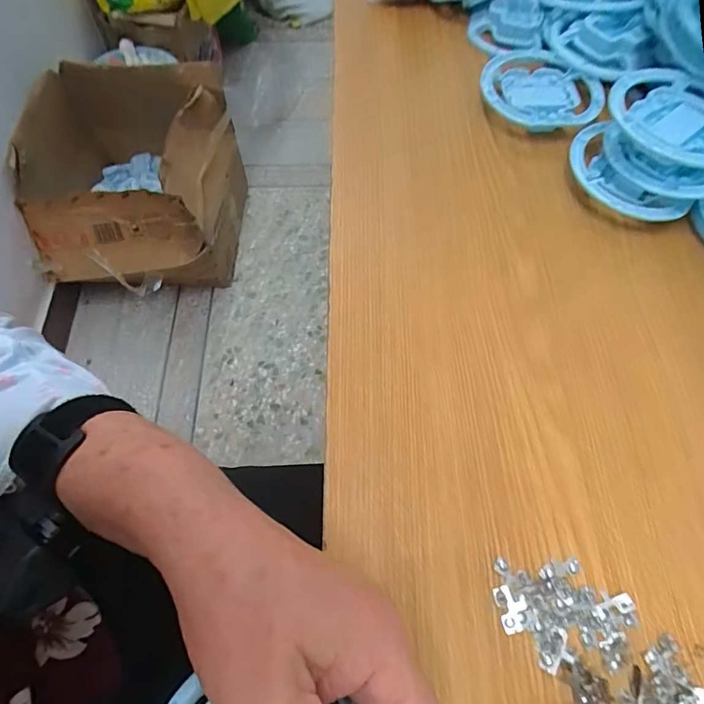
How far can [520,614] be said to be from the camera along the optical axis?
24.0 centimetres

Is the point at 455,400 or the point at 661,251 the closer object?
the point at 455,400

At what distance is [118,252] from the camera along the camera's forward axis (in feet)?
3.702

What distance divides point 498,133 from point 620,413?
262mm

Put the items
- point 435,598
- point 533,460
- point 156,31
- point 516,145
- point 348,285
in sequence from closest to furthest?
point 435,598, point 533,460, point 348,285, point 516,145, point 156,31

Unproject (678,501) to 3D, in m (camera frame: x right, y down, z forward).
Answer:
(0.191, 0.088, 0.270)

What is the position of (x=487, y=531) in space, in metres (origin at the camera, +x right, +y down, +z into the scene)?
(0.075, 0.100, 0.257)

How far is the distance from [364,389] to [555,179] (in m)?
0.253

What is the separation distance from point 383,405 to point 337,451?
4.1cm

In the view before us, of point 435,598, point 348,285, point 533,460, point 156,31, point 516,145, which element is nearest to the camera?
point 435,598

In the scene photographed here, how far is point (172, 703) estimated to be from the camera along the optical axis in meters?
0.201

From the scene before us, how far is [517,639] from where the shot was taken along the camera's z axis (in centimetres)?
23.5

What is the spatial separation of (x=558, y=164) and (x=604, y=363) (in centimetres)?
19.3

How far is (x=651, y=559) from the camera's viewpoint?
255mm

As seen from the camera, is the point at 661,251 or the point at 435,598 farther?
the point at 661,251

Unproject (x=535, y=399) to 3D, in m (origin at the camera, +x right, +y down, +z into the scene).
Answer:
(0.117, 0.030, 0.295)

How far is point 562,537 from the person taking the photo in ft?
0.847

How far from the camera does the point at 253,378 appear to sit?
3.776ft

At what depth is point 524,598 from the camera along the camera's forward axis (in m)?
0.243

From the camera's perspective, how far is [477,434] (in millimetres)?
282

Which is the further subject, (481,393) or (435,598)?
(481,393)

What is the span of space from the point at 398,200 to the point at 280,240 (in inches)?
43.27

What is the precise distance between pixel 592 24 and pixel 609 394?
35.1cm
